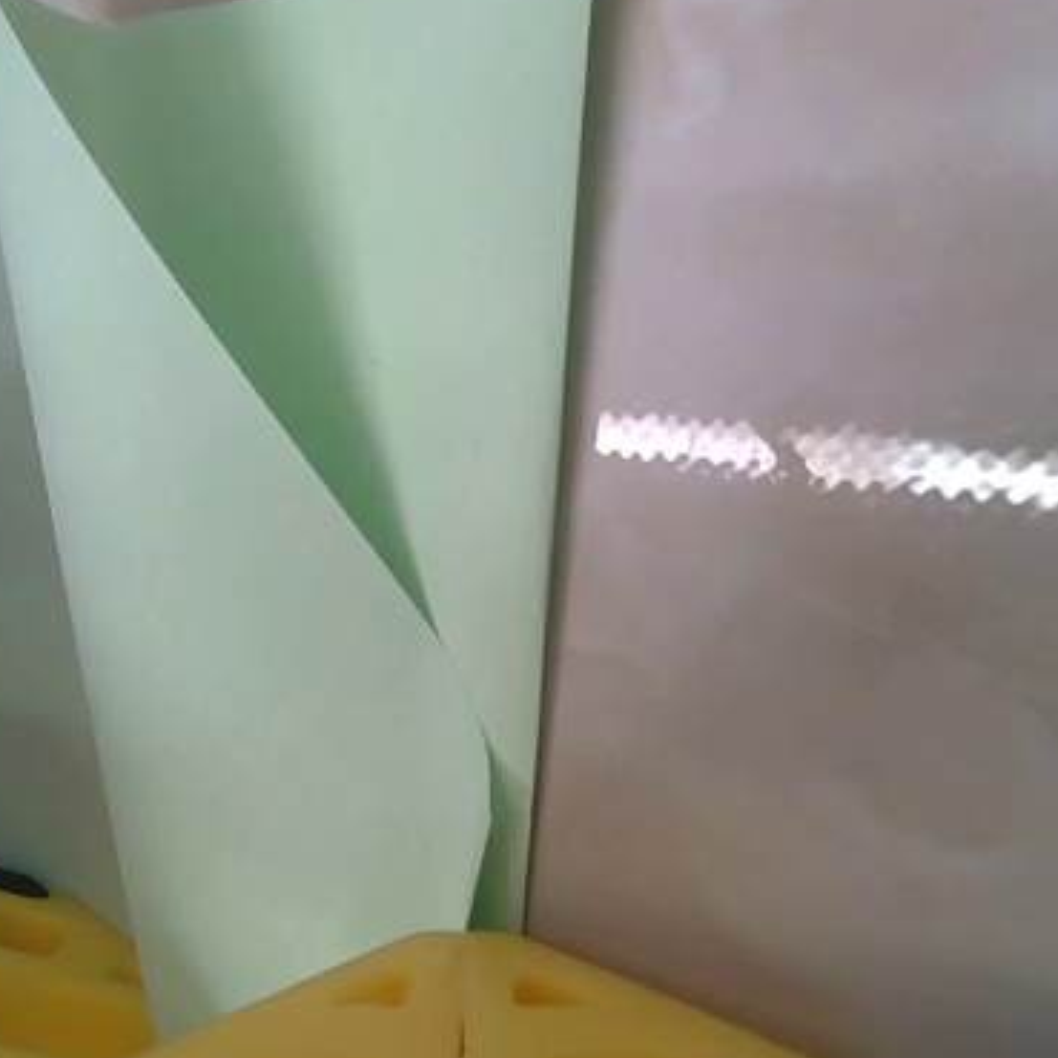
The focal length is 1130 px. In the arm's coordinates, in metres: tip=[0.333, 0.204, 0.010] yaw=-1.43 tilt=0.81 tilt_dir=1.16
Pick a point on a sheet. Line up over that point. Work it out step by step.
Sheet: at (322, 440)
Where the gripper would land: (488, 983)
Gap right in the image ≈ -0.015 m
Gap up in the image ≈ 0.047 m
Image right, in the arm's axes = (cos(yaw), sin(yaw)) = (cos(-1.43), sin(-1.43)) = (0.140, -0.990)
Image up, in the arm's axes = (-sin(yaw), cos(yaw)) = (0.990, 0.140)
Move = gap right * image right + gap up * image up = -0.015 * (0.140, -0.990) + 0.047 * (0.990, 0.140) = (0.044, 0.021) m
Goal = tip + move = (0.333, 0.204) + (0.044, 0.021) = (0.377, 0.225) m
Distance to move = sqrt(0.044^2 + 0.021^2) = 0.049 m
Lined up to begin with (within 0.02 m)? 0.049 >= 0.02, so no
